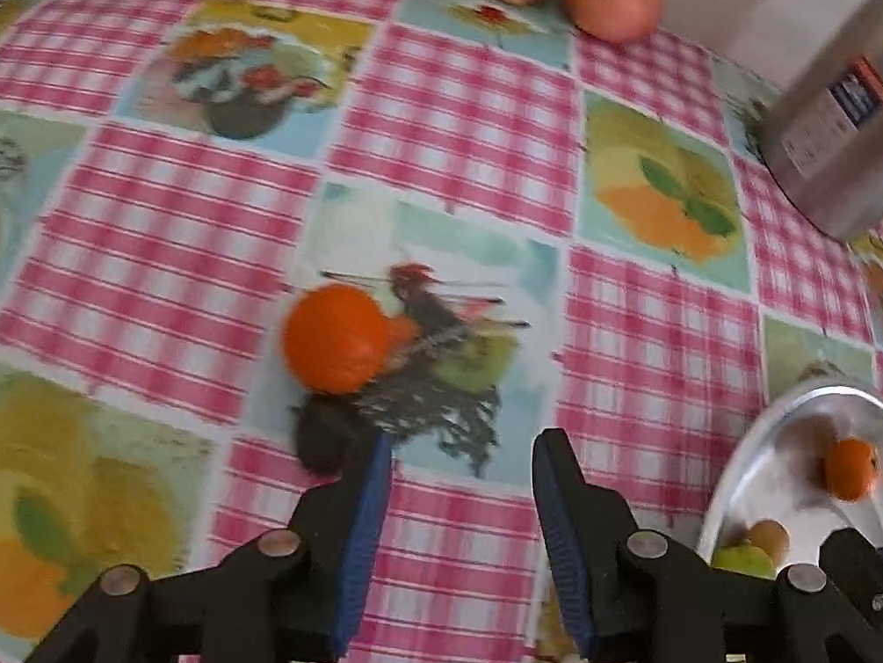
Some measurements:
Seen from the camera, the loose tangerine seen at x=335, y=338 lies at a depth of 18 centimeters.
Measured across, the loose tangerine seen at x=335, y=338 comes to 4 centimeters.
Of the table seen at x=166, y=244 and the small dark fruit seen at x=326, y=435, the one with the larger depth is the table.
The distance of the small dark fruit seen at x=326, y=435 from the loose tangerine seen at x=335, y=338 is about 3 centimeters.
